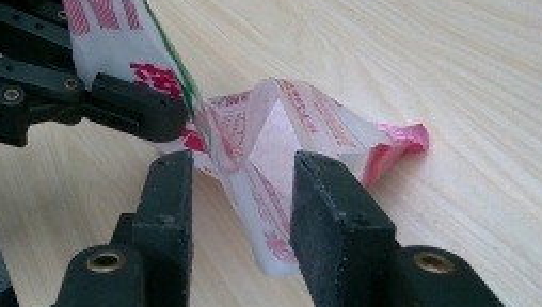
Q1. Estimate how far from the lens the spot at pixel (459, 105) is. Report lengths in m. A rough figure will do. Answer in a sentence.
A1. From where the picture was taken, the spot at pixel (459, 105) is about 0.28 metres away.

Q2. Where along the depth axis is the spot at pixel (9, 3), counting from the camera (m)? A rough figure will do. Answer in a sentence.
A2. Along the camera's viewing axis, the spot at pixel (9, 3) is 0.19 metres out.

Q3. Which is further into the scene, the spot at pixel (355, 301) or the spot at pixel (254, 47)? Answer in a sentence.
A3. In terms of distance to the camera, between the spot at pixel (355, 301) and the spot at pixel (254, 47) the larger belongs to the spot at pixel (254, 47).

